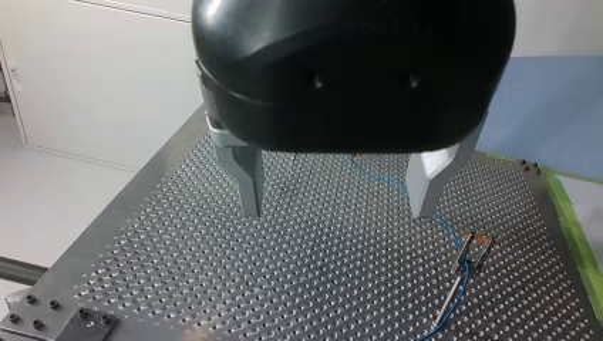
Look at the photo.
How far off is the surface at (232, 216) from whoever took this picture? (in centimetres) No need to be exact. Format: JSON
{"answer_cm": 73}
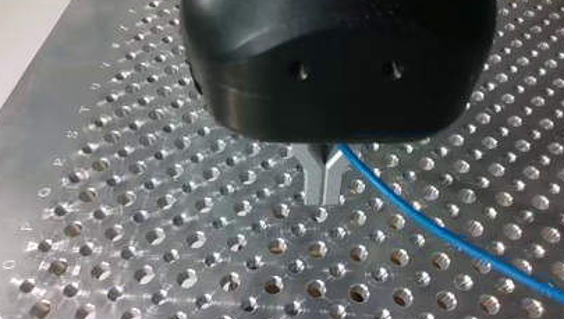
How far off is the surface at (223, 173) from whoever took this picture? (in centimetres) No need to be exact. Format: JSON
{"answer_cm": 23}
